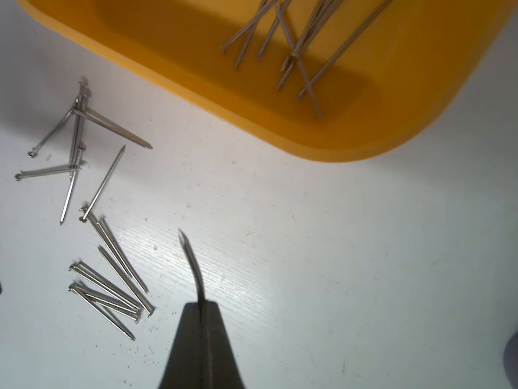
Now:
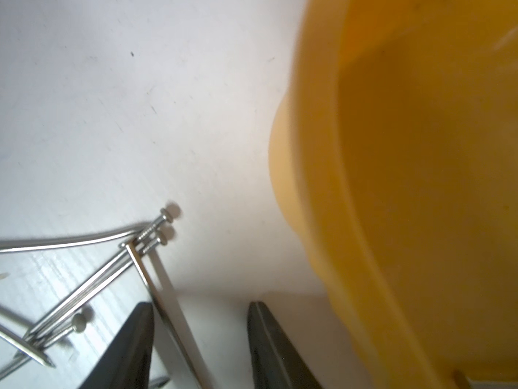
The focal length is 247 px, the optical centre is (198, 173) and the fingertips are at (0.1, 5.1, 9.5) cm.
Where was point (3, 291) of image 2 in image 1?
[53, 161]
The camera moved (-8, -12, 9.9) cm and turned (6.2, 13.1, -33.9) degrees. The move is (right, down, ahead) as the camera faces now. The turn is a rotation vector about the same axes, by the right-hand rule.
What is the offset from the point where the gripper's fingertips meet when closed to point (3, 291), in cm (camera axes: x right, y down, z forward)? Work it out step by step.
Match in image 1: (53, 161)
Lens distortion: small
With the camera's turn undone = (53, 161) rotated by (-6.2, -13.1, 33.9) degrees = (2, 78)
Disparity in y = 78 − 291 = -213 px
Pixels from centre = 78 − 173 = -95 px
Depth = (focal length × move down − pixels from centre × move ahead) ÷ disparity = (247 × (-12) − (-95) × 9.9) ÷ (-213) = (-2964 − (-940.5)) ÷ (-213) = -2023.5 ÷ (-213) = 9.5 cm
Right of the camera ≈ -7.5 cm
Down from the camera ≈ 4.2 cm
Offset = (right, down, depth) − fingertips = (-7.5, 4.2, 9.5) − (0.1, 5.1, 9.5) = (-7.6, -0.9, 0.0) cm
If I closed now, would that point be between the fingertips? no
